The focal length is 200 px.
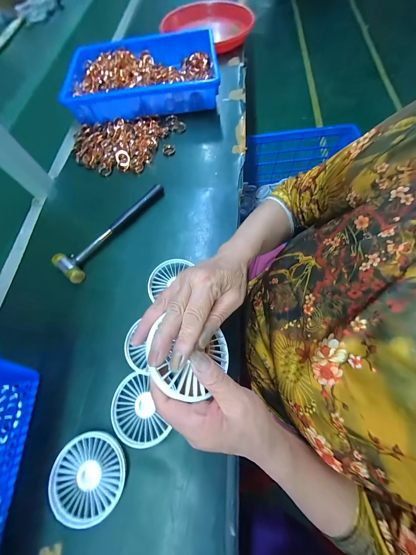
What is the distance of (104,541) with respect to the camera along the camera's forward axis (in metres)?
0.234

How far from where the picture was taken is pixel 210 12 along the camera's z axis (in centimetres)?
70.3

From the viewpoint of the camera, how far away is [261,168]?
1.110 metres

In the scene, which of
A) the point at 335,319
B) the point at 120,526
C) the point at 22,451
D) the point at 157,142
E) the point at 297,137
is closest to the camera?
the point at 335,319

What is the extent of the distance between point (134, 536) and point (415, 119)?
50.5 centimetres

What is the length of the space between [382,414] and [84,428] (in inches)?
12.96

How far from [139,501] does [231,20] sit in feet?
3.882

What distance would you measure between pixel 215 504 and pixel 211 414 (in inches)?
7.21

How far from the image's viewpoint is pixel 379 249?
0.168 m

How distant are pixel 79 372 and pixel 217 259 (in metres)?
0.271

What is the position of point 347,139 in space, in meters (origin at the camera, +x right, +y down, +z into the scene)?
(0.691, -0.687, 1.010)

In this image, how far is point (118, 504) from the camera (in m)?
0.244

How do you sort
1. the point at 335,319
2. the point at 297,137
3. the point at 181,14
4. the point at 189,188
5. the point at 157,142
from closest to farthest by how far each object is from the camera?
the point at 335,319 < the point at 189,188 < the point at 157,142 < the point at 181,14 < the point at 297,137

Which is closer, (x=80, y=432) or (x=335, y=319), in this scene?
(x=335, y=319)

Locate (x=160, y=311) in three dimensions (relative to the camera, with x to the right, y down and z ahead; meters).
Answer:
(-0.048, 0.034, 0.206)

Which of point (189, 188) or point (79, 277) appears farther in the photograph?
point (189, 188)

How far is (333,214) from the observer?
0.233 meters

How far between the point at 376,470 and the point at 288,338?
0.390ft

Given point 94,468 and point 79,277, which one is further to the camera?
point 79,277

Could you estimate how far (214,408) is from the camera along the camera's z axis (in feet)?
0.577

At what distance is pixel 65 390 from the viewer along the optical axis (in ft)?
0.953

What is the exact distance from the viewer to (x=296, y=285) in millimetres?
237

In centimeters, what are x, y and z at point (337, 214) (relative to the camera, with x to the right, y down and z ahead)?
(14.6, -7.1, 22.9)
